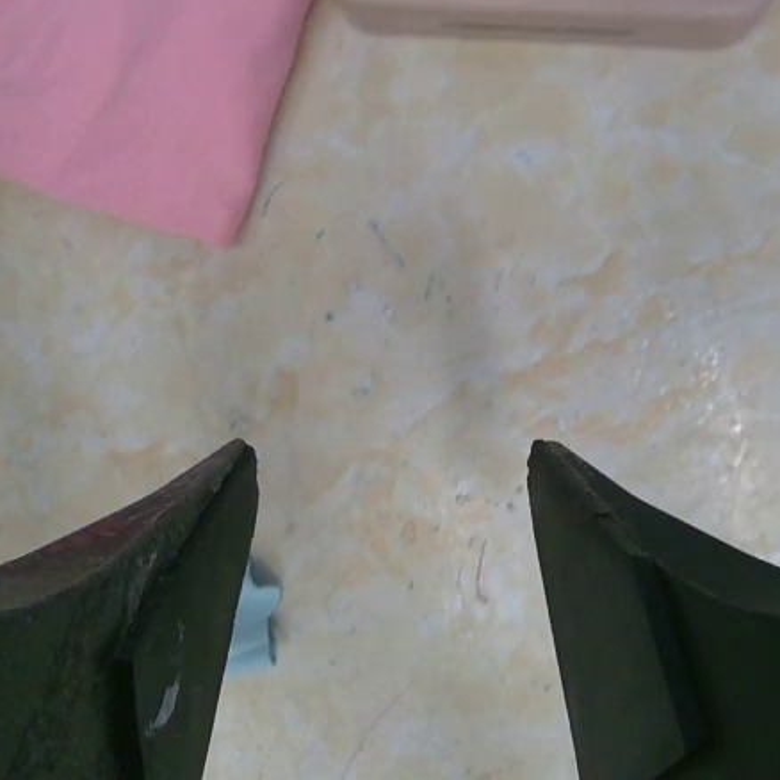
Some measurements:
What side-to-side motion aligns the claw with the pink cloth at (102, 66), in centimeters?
12.6 centimeters to the left
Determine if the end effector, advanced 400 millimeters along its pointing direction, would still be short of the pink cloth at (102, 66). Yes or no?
no
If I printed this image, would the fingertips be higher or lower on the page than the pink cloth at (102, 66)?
lower
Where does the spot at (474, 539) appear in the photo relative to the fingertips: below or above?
below
